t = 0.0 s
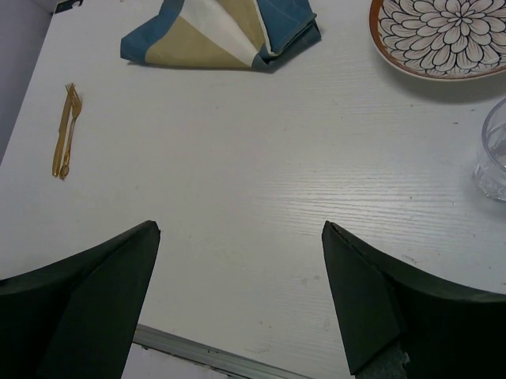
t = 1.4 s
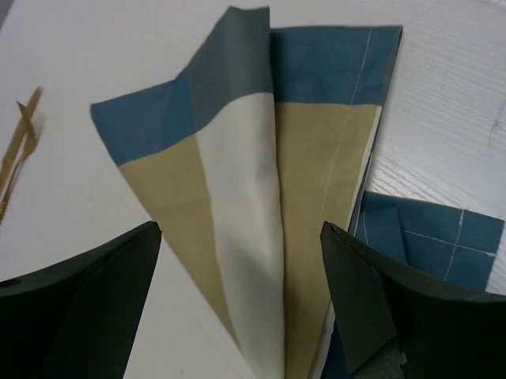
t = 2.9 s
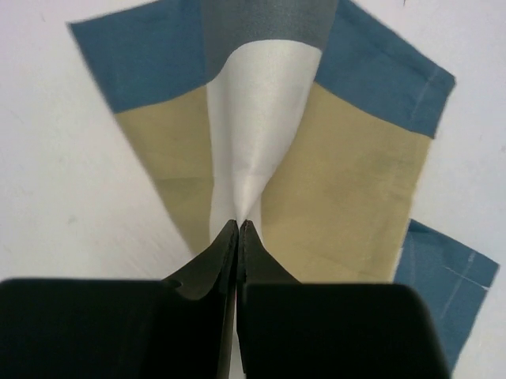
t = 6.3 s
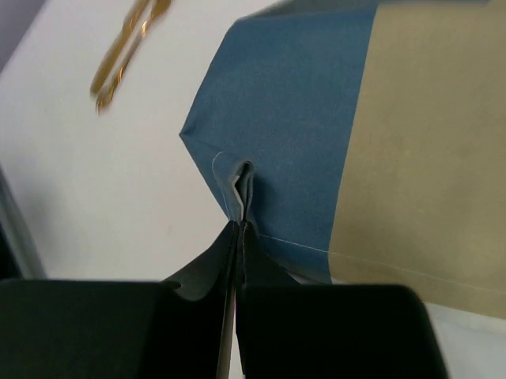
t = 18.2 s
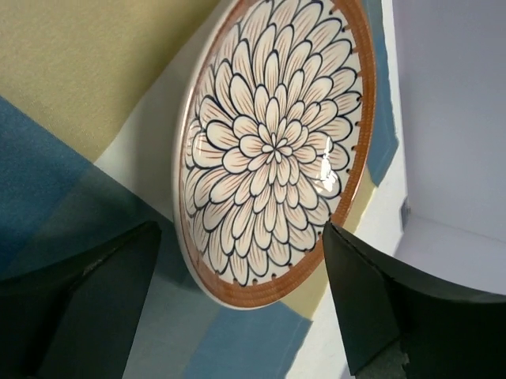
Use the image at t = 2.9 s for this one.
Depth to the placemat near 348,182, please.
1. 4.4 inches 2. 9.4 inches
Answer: 2.
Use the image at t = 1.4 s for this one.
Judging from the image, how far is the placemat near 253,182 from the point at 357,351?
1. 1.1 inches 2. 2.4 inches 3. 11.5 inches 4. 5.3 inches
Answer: 4.
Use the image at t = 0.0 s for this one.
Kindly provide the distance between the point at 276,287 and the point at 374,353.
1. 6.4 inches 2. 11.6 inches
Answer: 2.
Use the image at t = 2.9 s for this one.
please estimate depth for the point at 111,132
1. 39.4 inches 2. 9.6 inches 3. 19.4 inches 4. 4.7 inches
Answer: 2.
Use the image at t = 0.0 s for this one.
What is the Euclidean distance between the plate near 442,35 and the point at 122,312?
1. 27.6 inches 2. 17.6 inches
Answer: 2.
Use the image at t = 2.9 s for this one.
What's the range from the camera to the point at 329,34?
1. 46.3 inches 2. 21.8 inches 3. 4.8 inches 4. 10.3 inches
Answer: 4.
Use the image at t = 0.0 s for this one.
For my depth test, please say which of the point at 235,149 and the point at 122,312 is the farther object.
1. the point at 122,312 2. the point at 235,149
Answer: 2.
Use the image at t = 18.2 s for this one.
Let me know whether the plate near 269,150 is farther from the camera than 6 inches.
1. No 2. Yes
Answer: 2.
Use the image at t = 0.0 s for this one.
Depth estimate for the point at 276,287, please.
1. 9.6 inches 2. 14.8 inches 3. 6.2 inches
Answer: 2.
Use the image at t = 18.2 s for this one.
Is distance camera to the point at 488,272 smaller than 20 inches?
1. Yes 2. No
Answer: 2.
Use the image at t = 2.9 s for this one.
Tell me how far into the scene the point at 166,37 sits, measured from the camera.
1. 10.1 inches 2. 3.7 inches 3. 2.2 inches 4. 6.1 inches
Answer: 1.
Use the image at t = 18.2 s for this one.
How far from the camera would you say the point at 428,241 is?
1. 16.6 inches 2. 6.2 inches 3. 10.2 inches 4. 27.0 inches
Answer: 4.
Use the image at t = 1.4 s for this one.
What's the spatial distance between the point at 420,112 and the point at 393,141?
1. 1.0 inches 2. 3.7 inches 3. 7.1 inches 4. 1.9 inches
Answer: 1.
